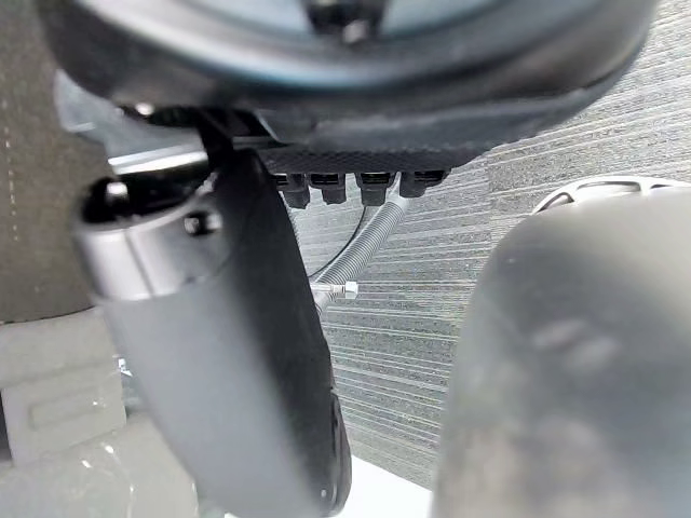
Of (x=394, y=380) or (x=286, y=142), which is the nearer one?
(x=286, y=142)

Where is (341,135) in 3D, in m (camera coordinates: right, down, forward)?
(-0.002, -0.025, 0.062)

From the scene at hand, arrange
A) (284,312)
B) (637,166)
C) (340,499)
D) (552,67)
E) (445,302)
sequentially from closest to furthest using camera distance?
(552,67) → (284,312) → (340,499) → (637,166) → (445,302)

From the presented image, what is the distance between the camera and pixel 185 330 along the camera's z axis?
62mm

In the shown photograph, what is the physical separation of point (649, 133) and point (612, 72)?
0.566m

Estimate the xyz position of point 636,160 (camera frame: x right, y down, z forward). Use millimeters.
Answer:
(418, -152, 472)

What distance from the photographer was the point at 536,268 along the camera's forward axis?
195 millimetres

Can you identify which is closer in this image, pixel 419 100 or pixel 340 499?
pixel 419 100

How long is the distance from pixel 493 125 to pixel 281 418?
0.079 m

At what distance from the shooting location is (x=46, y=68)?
0.424ft

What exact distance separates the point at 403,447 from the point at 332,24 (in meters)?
0.890

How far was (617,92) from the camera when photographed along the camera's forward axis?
47.8cm

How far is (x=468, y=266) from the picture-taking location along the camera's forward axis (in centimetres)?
64.8

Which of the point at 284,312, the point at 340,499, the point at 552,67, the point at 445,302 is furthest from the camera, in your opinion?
the point at 445,302

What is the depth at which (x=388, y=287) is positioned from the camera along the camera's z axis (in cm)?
77.5

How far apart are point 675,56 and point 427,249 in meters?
0.467

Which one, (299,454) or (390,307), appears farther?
(390,307)

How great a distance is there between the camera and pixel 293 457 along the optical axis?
89 mm

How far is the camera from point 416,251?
71.9cm

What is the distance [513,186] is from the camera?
1.909ft

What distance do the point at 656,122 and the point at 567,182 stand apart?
131 mm

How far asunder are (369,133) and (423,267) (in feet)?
2.193

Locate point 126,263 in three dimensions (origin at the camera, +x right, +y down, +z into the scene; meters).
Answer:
(-0.037, 0.000, 0.054)
